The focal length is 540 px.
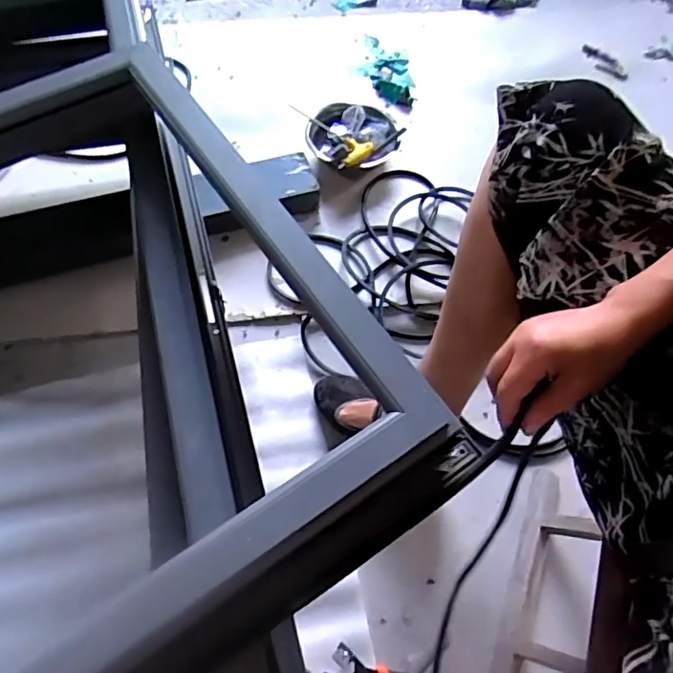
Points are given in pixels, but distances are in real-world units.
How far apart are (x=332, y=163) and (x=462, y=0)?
0.663 m

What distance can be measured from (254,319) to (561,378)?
0.603 meters

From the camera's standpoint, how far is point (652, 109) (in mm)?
1211

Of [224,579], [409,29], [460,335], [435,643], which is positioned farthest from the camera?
[409,29]

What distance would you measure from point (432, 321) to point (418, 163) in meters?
0.370

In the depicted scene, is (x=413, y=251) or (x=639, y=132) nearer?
(x=639, y=132)

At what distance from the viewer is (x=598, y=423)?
494 millimetres

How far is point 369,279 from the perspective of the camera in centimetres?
96.3

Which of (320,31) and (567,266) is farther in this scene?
(320,31)

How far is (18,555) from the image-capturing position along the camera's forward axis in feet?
2.442

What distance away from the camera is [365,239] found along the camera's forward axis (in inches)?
39.71

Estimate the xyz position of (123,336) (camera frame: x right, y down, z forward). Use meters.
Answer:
(-0.356, -0.001, 0.903)

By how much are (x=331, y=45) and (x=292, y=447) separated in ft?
3.231

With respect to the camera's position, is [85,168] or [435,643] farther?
[85,168]

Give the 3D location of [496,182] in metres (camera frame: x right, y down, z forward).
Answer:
(0.161, -0.156, 0.543)

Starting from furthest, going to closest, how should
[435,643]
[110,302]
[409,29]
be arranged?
[409,29] > [110,302] > [435,643]

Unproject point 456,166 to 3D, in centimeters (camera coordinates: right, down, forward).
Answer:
(24.2, -34.2, 108.8)

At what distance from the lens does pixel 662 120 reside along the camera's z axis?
1203 millimetres

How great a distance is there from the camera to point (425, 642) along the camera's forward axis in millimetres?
706

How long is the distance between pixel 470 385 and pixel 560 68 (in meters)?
0.980

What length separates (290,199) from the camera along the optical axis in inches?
39.35

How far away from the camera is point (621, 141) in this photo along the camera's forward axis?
1.540 ft

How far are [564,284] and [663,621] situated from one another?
0.280 meters
